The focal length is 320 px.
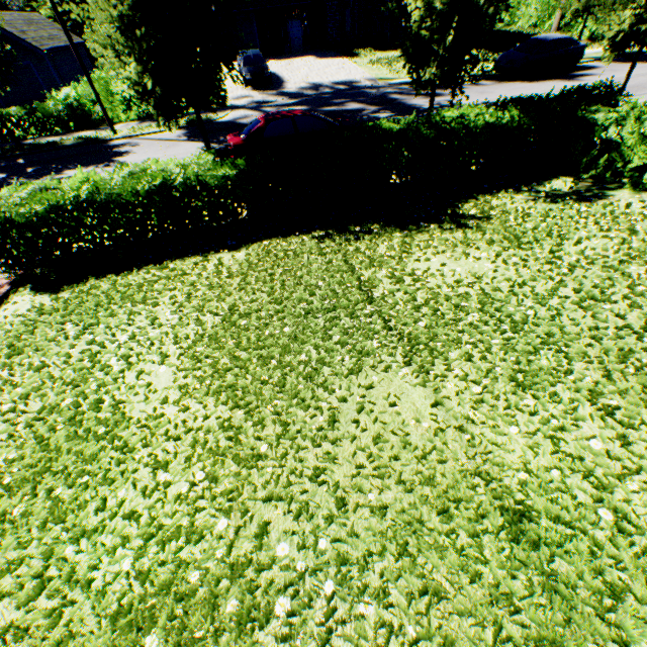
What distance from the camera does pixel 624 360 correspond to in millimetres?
3611

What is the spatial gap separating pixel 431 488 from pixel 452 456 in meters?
0.42

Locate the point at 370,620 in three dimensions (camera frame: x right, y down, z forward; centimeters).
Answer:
(29, 186, 203)

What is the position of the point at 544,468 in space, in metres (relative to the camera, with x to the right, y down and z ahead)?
(1.85, 1.21, 2.71)

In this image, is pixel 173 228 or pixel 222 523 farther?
pixel 173 228

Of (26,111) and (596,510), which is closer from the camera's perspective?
(596,510)

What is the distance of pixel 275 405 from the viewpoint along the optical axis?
371cm

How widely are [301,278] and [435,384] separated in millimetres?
3230

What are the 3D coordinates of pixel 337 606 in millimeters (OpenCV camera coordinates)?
(89, 1851, 2119)

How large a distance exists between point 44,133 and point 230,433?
79.7 ft

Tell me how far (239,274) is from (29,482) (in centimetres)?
437

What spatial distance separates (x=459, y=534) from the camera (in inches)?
91.9

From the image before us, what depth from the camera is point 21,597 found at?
2.51m

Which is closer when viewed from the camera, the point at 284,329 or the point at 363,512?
the point at 363,512

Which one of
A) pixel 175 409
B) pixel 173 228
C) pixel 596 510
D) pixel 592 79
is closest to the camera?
pixel 596 510

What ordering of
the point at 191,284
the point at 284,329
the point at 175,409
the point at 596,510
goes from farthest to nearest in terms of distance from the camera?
1. the point at 191,284
2. the point at 284,329
3. the point at 175,409
4. the point at 596,510

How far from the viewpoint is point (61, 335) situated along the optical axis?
5.47 metres

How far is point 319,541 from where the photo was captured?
241 cm

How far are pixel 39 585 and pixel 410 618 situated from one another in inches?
111

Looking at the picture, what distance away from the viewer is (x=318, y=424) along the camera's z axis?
3.45 m

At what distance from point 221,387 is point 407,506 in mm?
2531

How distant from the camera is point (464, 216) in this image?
741 cm

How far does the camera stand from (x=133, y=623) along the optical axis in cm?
218
